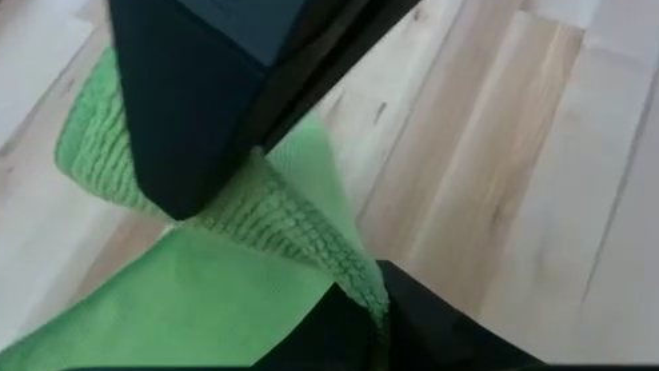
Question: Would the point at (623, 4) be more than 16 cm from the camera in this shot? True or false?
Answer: True

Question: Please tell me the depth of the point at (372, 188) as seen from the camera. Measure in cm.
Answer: 24.5 cm

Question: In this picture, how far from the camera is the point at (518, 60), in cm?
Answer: 26.9 cm

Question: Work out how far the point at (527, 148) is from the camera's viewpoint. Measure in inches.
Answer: 9.7 in

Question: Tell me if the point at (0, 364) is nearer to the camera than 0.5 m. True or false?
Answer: True

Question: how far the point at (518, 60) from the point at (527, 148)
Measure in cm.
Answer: 6.1 cm

